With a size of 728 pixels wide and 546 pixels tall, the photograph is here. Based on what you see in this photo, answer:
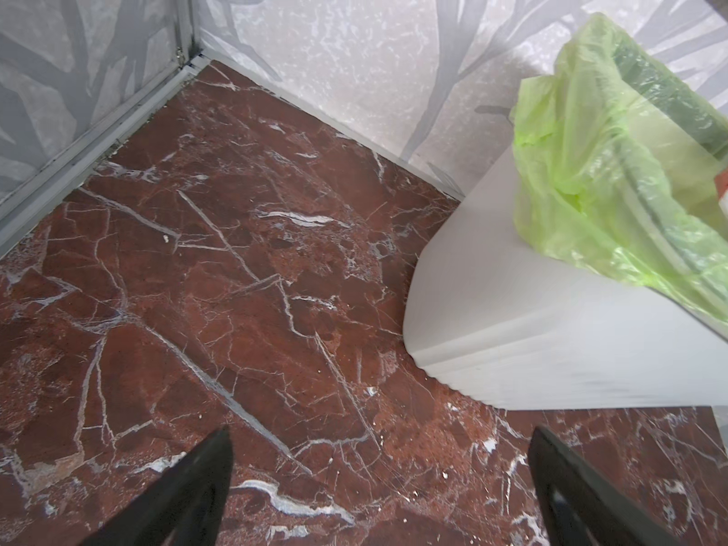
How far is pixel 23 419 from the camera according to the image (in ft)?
0.838

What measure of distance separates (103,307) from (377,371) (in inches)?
11.16

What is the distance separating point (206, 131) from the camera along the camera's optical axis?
1.399ft

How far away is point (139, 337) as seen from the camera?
30.4 centimetres

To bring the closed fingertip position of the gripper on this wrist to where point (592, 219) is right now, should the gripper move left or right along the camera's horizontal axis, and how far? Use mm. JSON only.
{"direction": "right", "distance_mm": 111}

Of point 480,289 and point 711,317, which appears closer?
point 711,317

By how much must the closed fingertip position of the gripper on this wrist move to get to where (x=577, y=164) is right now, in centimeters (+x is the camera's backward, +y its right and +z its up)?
(-5.9, 10.7, 10.3)

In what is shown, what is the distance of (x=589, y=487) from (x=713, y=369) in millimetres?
185

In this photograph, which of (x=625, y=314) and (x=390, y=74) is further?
(x=390, y=74)

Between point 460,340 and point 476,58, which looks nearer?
point 460,340

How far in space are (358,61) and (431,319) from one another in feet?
1.267

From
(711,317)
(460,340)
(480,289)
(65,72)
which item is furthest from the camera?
(65,72)

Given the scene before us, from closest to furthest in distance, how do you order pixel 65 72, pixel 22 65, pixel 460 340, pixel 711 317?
pixel 711 317
pixel 460 340
pixel 22 65
pixel 65 72

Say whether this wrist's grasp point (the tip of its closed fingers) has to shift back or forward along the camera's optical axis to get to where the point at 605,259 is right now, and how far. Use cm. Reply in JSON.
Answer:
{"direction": "forward", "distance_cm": 5.0}

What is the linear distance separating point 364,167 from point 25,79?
38.7 centimetres

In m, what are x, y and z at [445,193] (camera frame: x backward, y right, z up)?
(-0.557, 0.152, 0.137)

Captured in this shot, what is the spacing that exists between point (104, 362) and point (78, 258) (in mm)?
103

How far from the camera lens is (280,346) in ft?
1.132

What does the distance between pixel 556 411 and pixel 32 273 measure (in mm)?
638

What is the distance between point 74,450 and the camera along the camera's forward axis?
0.845 feet

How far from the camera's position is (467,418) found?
38.9cm

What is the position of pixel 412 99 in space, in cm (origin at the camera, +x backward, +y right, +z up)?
(-49.0, 8.0, 26.2)

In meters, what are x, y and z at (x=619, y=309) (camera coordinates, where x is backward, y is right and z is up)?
(-0.162, 0.142, -0.019)

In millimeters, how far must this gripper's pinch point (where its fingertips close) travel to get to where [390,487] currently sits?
283

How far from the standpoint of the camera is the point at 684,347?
162 millimetres

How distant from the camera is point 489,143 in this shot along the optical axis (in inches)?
20.06

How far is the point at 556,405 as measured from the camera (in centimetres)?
30.3
